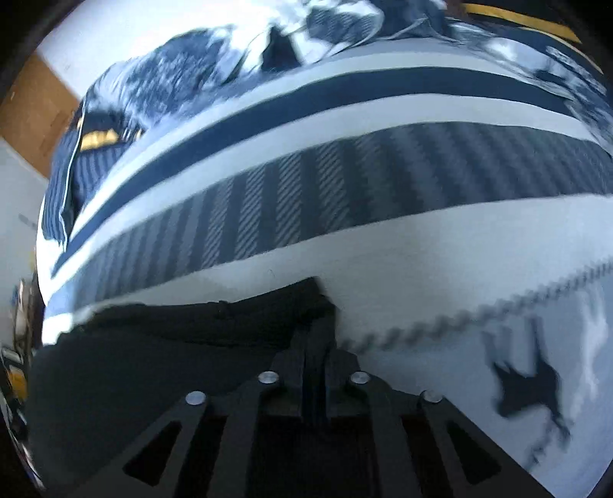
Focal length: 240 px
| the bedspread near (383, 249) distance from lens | 0.13 meters |
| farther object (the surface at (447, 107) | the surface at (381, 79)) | the surface at (381, 79) |
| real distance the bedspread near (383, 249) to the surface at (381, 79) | 0.24 meters |
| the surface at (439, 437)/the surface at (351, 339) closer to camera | the surface at (439, 437) |
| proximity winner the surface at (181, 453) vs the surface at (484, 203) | the surface at (181, 453) |
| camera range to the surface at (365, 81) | 0.22 meters |
